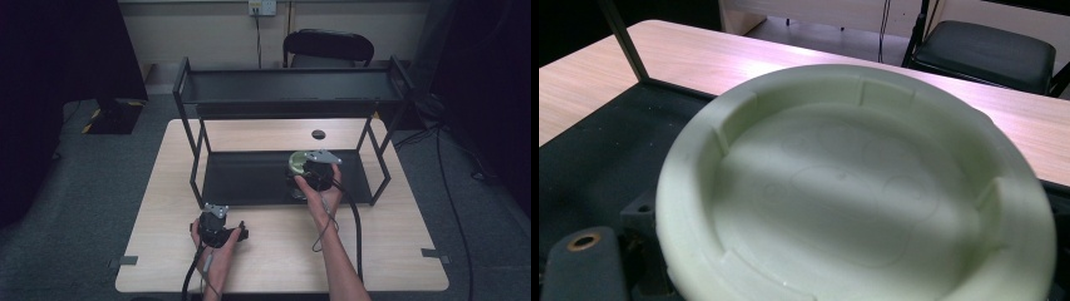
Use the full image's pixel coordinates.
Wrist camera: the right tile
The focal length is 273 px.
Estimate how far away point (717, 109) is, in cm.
9.2
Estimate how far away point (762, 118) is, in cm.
11.3
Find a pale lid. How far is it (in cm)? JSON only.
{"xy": [852, 188], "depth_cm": 8.8}
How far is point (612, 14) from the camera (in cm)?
27.0
